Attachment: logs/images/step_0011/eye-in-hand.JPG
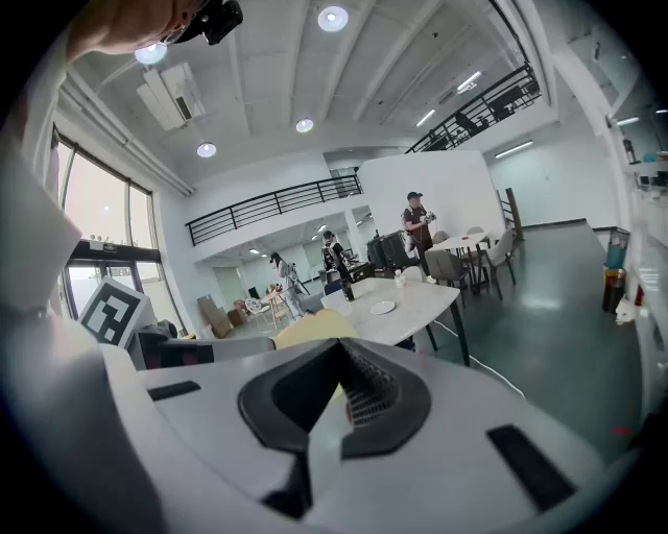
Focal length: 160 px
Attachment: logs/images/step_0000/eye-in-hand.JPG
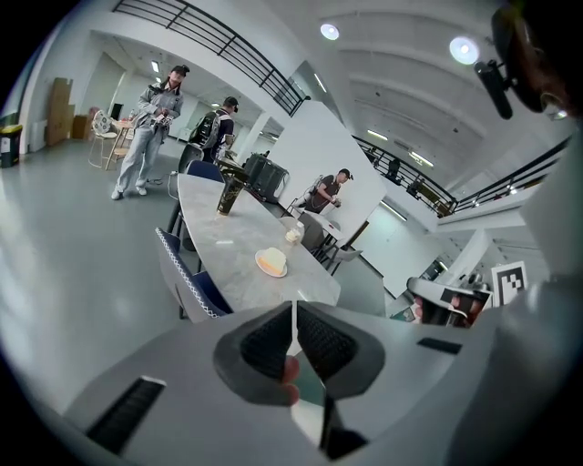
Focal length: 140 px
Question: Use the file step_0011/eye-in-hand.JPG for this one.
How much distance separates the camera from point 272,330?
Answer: 3.21 metres

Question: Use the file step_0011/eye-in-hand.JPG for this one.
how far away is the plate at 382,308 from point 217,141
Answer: 6.31 metres

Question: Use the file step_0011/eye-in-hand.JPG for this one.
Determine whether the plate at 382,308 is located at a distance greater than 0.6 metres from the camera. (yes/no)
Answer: yes

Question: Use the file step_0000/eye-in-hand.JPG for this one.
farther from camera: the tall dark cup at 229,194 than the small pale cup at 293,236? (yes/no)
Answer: no

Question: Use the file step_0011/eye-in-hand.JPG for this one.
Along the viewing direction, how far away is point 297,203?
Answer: 4.75 metres

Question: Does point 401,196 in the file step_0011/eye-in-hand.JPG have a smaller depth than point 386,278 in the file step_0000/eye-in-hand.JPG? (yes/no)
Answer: yes

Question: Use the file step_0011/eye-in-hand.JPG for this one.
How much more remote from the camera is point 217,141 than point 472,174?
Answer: 1.46 metres

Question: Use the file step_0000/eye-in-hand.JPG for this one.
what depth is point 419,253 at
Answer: 3.85 metres

